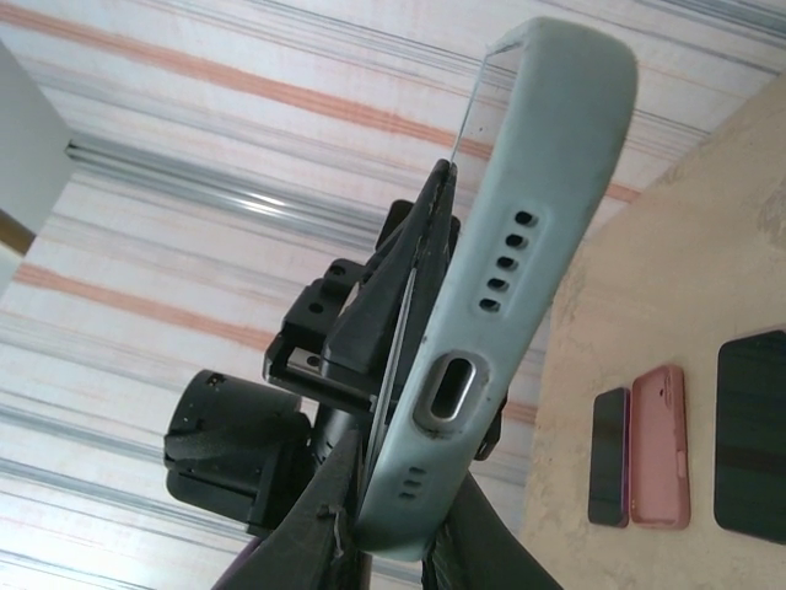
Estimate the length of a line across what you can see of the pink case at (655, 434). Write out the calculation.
Actual span ≈ 15.0 cm
Edges: (653, 371), (660, 528)
Span in the image = √((660 - 653)² + (528 - 371)²) = 157 px
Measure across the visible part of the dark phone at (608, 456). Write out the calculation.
Actual span ≈ 14.4 cm
Edges: (607, 525), (610, 391)
Span in the image = √((610 - 607)² + (525 - 391)²) = 134 px
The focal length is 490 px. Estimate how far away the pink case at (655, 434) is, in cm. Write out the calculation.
Depth = focal length × actual span / span in the image = 490 × 15.0 / 157 = 46.8 cm
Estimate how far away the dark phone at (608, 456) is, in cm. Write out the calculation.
Depth = focal length × actual span / span in the image = 490 × 14.4 / 134 = 52.7 cm
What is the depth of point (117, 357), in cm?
81.9
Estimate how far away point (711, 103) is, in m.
0.496
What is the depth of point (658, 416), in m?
0.473
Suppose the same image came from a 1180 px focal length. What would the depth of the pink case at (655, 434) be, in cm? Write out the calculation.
Depth = focal length × actual span / span in the image = 1180 × 15.0 / 157 = 112.7 cm
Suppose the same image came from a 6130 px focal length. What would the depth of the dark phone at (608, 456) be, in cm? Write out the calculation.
Depth = focal length × actual span / span in the image = 6130 × 14.4 / 134 = 658.7 cm
